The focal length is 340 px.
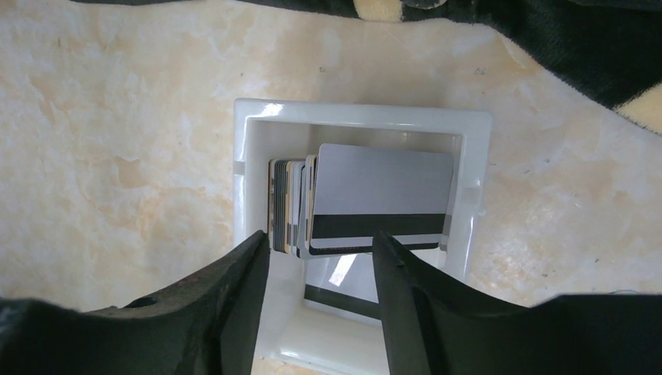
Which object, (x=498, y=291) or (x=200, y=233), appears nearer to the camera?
(x=498, y=291)

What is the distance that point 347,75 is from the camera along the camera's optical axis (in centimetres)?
22.7

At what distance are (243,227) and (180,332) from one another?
12.5 centimetres

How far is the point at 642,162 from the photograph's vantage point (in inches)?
7.24

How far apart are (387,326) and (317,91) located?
0.167 metres

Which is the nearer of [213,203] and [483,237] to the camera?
[483,237]

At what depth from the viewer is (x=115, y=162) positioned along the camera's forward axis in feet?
1.000

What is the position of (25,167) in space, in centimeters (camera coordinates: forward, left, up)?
(34.6, 31.8, 2.3)

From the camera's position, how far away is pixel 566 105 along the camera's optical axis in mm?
191

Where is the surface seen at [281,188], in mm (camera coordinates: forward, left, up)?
(181, 27, 1)

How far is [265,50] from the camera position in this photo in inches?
9.54

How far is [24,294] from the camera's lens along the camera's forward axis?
0.385m

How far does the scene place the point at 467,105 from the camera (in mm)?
207

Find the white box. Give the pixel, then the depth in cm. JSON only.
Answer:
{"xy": [359, 117], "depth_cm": 15.5}

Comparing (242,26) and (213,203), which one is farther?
(213,203)

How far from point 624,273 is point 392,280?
0.176 meters

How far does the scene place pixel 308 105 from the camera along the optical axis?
0.160m

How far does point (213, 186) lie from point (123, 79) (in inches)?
4.87
